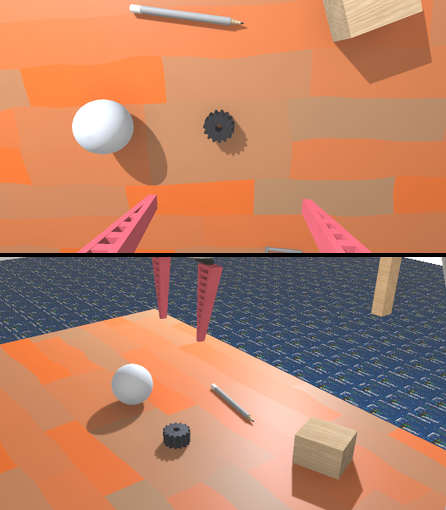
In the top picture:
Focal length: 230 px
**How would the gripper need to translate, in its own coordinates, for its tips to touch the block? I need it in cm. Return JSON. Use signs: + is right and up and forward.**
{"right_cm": 13.1, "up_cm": 13.0, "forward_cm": 12.6}

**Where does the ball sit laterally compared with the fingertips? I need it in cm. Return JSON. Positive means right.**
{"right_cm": -13.9}

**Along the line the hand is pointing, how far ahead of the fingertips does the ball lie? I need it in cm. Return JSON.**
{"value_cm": 12.1}

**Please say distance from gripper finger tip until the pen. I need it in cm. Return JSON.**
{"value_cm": 22.5}

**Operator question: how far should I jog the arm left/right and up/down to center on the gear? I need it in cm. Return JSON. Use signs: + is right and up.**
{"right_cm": -1.6, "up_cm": 0.5}

